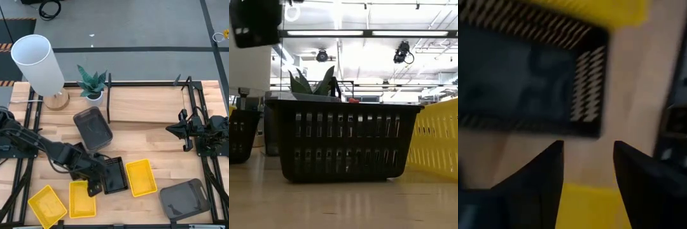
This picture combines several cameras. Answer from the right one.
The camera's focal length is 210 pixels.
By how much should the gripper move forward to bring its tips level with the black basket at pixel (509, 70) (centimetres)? Roughly 12.5 centimetres
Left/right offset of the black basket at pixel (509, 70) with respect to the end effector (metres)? Left: 0.079 metres
